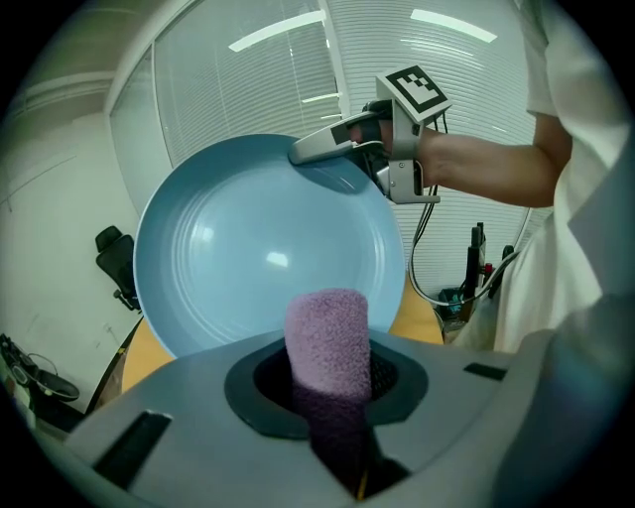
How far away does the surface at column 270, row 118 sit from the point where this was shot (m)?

0.517 m

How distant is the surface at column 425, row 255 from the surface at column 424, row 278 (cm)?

16.9 cm

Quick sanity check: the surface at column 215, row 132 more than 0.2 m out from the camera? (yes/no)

yes

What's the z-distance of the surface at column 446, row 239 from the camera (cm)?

63.3 cm

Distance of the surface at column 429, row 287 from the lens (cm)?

81.3 cm

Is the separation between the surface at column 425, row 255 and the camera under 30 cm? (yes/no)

no

